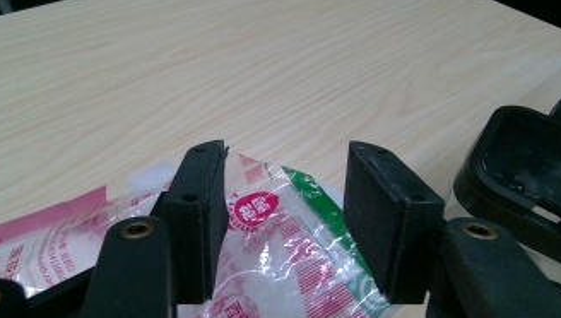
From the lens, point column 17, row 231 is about 19 cm away.
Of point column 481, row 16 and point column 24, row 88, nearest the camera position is point column 24, row 88.
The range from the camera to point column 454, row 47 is 42 cm.
